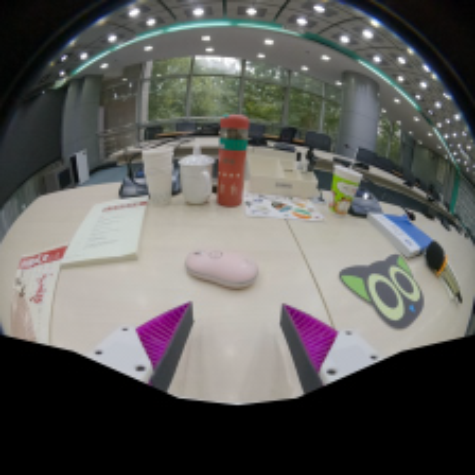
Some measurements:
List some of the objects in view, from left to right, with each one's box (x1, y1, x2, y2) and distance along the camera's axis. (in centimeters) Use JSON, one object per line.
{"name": "white paper document", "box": [61, 197, 148, 267], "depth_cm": 31.2}
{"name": "white paper cup", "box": [142, 146, 174, 206], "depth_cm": 36.6}
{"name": "white lidded mug", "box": [178, 144, 214, 204], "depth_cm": 38.6}
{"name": "red bottle", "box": [216, 115, 250, 208], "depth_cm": 34.9}
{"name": "colorful sticker sheet", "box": [244, 193, 324, 223], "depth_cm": 47.2}
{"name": "beige storage box", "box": [248, 146, 318, 197], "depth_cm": 56.3}
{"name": "white paper cup", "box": [329, 165, 363, 216], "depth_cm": 40.4}

